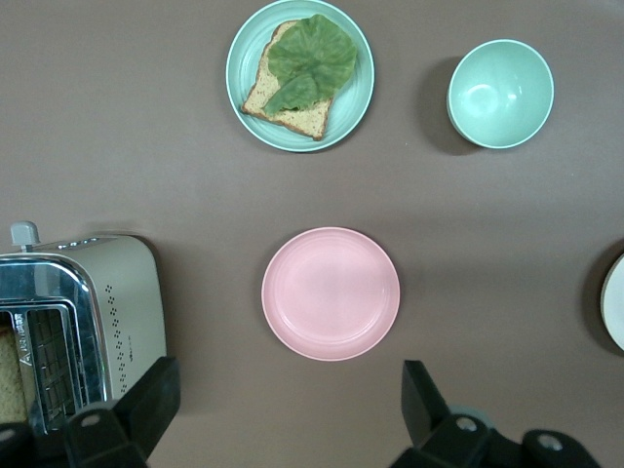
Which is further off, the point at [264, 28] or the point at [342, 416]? point at [342, 416]
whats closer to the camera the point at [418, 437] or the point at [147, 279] point at [418, 437]
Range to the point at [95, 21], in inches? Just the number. 20
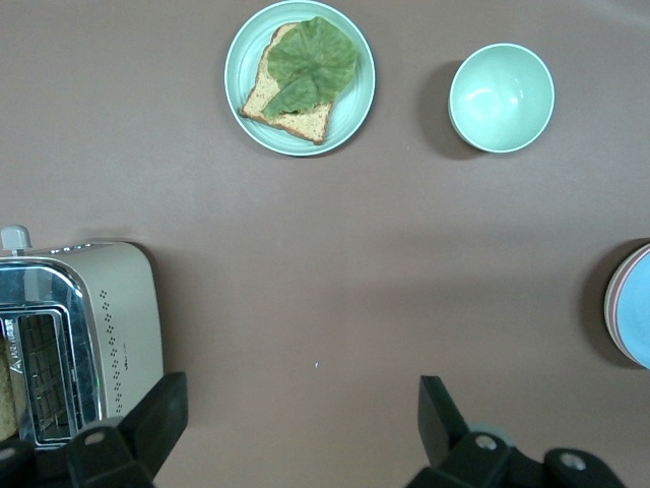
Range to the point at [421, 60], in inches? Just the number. 21
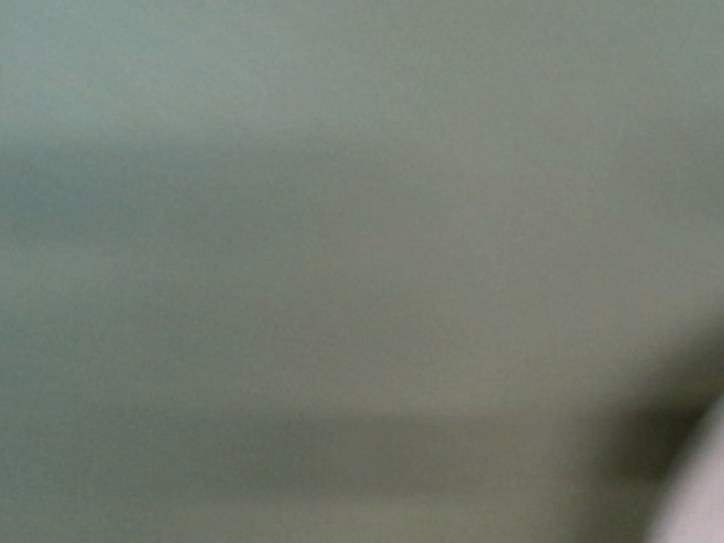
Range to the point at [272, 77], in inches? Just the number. 9
